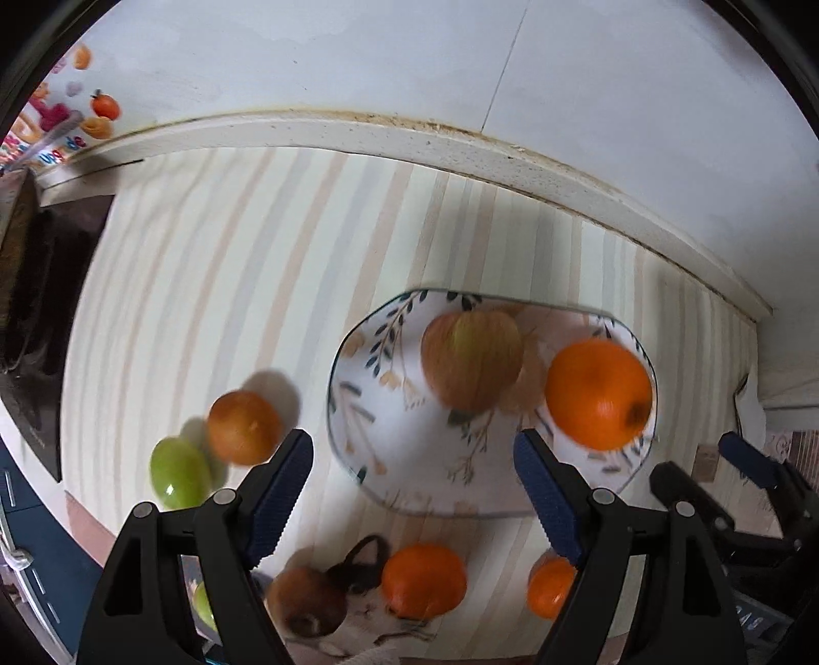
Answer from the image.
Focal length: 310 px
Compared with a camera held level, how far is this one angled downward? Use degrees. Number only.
79

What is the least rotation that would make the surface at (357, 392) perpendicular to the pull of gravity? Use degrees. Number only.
35

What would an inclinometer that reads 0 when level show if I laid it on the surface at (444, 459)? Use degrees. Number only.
6

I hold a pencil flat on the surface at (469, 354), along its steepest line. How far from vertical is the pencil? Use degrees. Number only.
71

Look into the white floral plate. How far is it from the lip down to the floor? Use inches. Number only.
0.8

